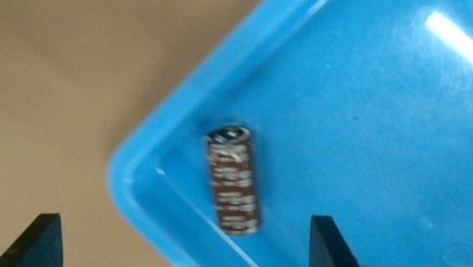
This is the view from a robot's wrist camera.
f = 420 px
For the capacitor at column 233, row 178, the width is 27 mm.
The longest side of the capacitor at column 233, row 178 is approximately 66 mm.
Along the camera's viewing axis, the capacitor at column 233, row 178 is 248 mm out.
